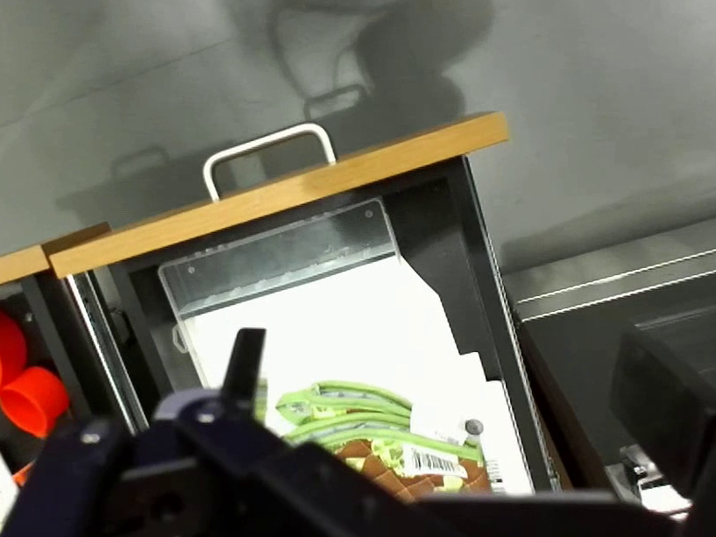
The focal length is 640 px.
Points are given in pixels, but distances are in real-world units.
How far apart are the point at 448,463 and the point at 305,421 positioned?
126mm

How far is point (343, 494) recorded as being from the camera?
86 millimetres

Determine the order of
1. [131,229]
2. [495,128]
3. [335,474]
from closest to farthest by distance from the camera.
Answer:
[335,474] → [495,128] → [131,229]

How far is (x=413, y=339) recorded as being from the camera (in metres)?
0.56

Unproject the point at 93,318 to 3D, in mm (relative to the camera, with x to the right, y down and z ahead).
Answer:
(-233, 44, 554)

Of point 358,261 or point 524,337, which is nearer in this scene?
point 358,261

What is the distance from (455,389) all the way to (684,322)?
39.3 centimetres

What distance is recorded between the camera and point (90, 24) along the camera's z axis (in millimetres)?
1221

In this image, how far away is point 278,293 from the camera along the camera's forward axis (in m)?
0.56

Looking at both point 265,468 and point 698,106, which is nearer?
point 265,468

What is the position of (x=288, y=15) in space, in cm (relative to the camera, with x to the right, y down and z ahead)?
(-12.9, -46.6, 119.3)

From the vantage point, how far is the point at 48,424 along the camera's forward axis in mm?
555

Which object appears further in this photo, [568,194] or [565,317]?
[568,194]

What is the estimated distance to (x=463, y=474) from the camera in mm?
512

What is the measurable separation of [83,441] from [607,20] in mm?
1251

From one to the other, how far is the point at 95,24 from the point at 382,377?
3.317ft

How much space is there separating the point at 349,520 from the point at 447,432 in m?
0.47

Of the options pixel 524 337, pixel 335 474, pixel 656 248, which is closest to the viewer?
pixel 335 474

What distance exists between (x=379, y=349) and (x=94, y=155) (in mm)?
958

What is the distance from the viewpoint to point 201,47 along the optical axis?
3.998 feet

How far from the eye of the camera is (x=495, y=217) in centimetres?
125.4

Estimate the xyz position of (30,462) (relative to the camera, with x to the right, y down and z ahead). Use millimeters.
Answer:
(-320, 190, 608)

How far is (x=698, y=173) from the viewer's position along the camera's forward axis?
1.21m
